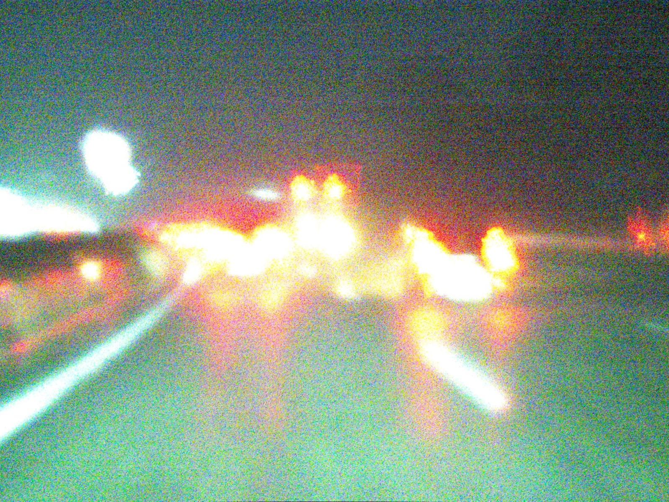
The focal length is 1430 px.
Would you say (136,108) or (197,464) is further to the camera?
(136,108)

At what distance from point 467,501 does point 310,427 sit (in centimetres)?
308

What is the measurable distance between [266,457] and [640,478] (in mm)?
2444

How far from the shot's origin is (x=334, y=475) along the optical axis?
29.2 ft

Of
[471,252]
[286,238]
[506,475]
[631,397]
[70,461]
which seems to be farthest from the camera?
[286,238]

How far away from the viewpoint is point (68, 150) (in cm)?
3626

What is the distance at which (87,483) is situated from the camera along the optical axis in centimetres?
868

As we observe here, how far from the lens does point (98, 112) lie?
36.3 m

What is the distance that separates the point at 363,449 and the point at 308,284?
2469 centimetres

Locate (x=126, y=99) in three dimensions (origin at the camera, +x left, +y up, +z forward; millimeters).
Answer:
(5296, 3826, 36418)

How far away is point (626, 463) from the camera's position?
30.4 ft

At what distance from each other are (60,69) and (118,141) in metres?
2.29

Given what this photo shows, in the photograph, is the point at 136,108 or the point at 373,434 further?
the point at 136,108

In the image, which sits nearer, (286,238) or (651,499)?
(651,499)

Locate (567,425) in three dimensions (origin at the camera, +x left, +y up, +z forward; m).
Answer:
(-1.76, -1.31, 10.86)

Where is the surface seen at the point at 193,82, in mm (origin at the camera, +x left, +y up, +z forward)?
(3612, 4291, 36618)

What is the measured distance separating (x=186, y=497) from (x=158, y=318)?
16091 mm

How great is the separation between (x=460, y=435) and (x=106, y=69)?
27.3 m

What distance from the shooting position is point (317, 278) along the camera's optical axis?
34828 mm

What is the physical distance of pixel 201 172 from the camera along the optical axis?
1445 inches

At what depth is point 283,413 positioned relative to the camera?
38.4 feet

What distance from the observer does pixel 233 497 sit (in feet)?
26.9

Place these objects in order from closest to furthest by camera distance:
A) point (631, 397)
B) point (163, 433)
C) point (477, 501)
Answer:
point (477, 501), point (163, 433), point (631, 397)
